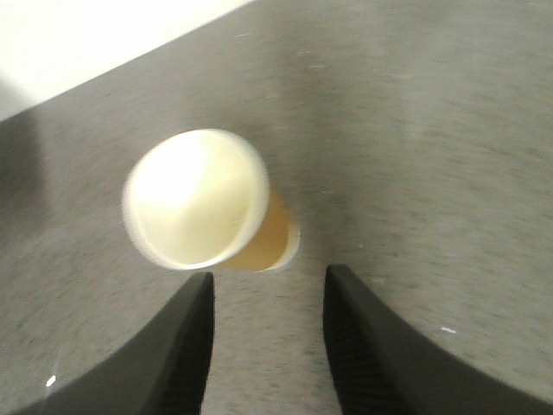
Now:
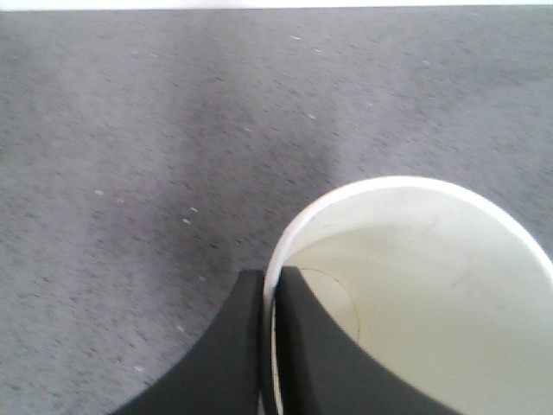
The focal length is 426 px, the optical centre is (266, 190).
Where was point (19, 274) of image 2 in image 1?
[110, 273]
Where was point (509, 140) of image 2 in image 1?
[477, 47]
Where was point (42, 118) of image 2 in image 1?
[101, 160]
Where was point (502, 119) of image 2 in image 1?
[467, 30]
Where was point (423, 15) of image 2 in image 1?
out of view
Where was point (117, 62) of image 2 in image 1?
[140, 101]
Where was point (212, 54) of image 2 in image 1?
[204, 68]
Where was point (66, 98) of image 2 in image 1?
[113, 140]
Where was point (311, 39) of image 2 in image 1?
[280, 23]
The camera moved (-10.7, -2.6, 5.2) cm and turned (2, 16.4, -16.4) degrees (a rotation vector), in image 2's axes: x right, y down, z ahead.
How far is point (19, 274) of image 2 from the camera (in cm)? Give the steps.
Match in image 1: (110, 273)
Lens distortion: small
With the camera's turn undone = (110, 273) rotated by (-2, -16.4, 16.4) degrees = (-74, 229)
Shift in x = -74 − 19 = -93 px
Pixels from centre = -74 − 266 = -340 px
Depth = (focal length × move right − pixels from centre × move ahead) ÷ shift = (426 × (-10.7) − (-340) × 5.2) ÷ (-93) = (-4558.2 − (-1768)) ÷ (-93) = -2790.2 ÷ (-93) = 30.0 cm
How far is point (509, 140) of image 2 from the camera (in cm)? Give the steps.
Match in image 1: (477, 47)
Lens distortion: small
With the camera's turn undone = (477, 47) rotated by (-2, -16.4, 16.4) degrees = (366, 118)
Shift in x = 366 − 509 = -143 px
Pixels from centre = 366 − 266 = 100 px
Depth = (focal length × move right − pixels from centre × move ahead) ÷ shift = (426 × (-10.7) − 100 × 5.2) ÷ (-143) = (-4558.2 − 520) ÷ (-143) = -5078.2 ÷ (-143) = 35.5 cm
